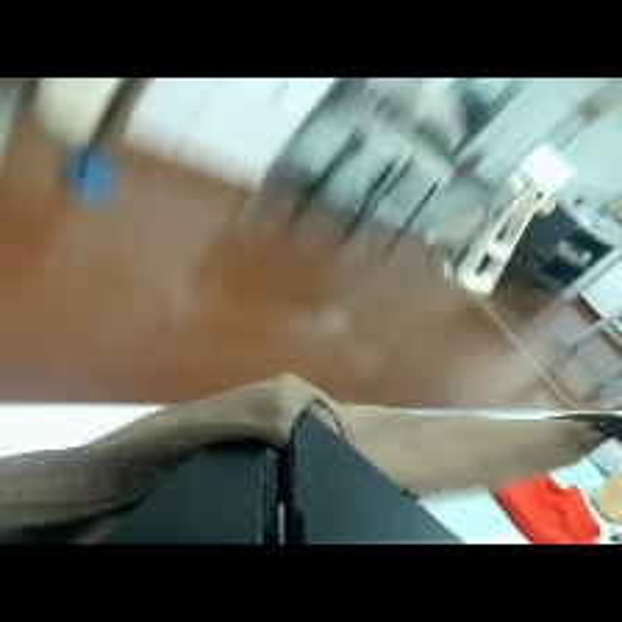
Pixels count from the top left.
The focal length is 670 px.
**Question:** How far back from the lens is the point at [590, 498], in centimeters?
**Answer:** 156.7

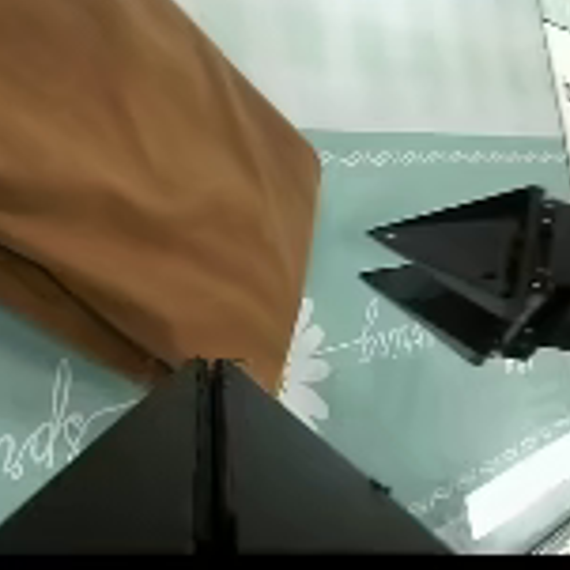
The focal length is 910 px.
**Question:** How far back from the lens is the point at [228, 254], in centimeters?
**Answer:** 46.6

